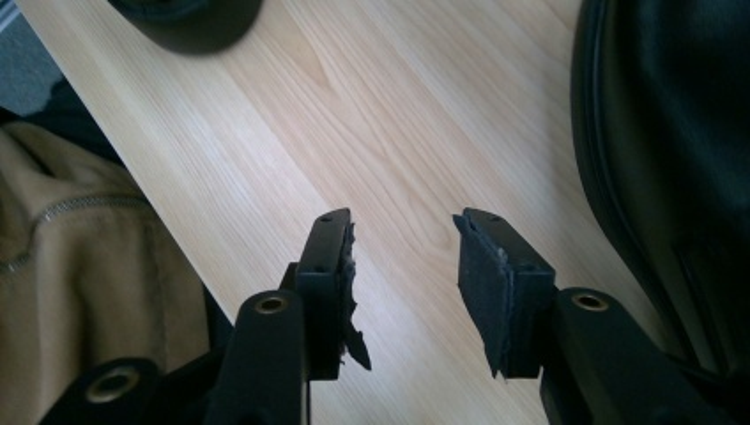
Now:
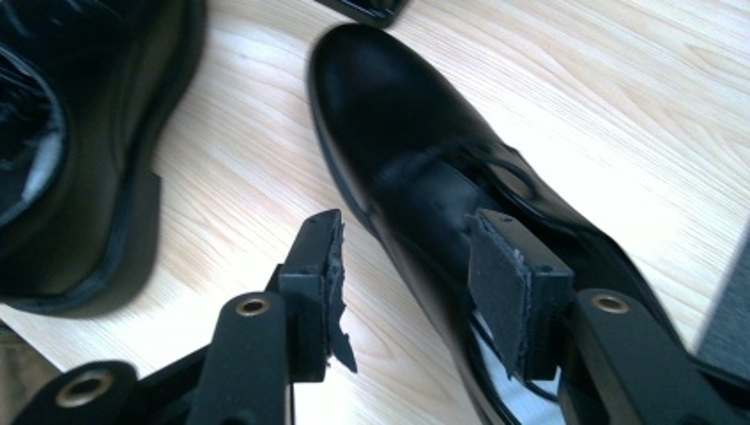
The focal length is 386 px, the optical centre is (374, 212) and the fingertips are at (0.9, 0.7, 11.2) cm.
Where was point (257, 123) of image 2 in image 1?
[479, 31]
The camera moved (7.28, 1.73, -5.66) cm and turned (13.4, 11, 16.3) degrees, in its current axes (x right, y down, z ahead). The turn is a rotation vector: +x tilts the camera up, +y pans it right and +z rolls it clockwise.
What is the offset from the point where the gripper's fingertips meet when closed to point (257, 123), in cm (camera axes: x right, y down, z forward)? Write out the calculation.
In image 1: (479, 31)
Lens distortion: small
With the camera's turn undone = (479, 31) rotated by (-13.4, -11, -16.3) degrees = (361, 124)
Shift in x = 361 - 257 = 104 px
Pixels from centre = 361 - 374 = -13 px
Depth = (focal length * move right - pixels from centre * move ahead) / shift = (386 * 7.28 - (-13) * (-5.66)) / 104 = (2810.08 - 73.58) / 104 = 2736.5 / 104 = 26.3 cm
Right of the camera = (x - centre x) * depth / focal length = (257 - 374) * 26.3 / 386 = -8.0 cm
Down from the camera = (y - centre y) * depth / focal length = (123 - 212) * 26.3 / 386 = -6.1 cm
Offset = (right, down, depth) - fingertips = (-8.0, -6.1, 26.3) - (0.9, 0.7, 11.2) = (-8.9, -6.8, 15.1) cm
Would the fingertips close on that exact spot? no
